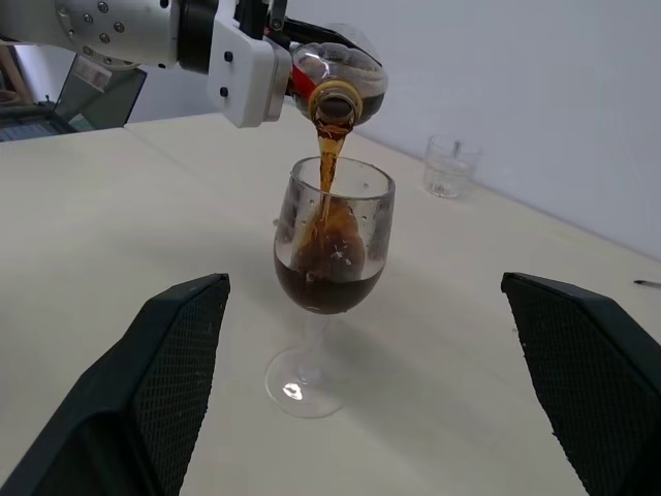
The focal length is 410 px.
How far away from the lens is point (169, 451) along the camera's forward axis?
0.067m

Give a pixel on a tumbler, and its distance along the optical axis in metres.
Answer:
[449,164], 0.587 metres

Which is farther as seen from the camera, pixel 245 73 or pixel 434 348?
pixel 434 348

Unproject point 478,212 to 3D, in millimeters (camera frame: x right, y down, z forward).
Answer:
(217, -50, 574)

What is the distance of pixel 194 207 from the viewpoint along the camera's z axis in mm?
487

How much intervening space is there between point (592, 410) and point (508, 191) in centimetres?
60.9

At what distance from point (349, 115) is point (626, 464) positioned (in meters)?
0.195

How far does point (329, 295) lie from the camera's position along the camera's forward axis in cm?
22.8

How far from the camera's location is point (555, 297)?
8.1cm

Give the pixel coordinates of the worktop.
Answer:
[93,227]

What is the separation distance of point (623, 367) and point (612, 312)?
1.2cm

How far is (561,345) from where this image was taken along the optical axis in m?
0.078

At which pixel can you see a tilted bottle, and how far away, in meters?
(337, 79), 0.224 meters

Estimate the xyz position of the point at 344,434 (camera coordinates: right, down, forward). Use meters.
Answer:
(0.013, 0.127, 0.275)

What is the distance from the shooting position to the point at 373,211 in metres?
0.209

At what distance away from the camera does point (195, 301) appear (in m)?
0.080

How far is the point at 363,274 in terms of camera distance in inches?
8.93

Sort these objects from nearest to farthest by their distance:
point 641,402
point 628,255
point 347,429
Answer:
point 641,402
point 347,429
point 628,255

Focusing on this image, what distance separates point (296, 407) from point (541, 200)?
1.599 ft

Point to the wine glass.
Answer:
(331, 270)

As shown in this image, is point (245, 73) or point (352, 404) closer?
point (245, 73)
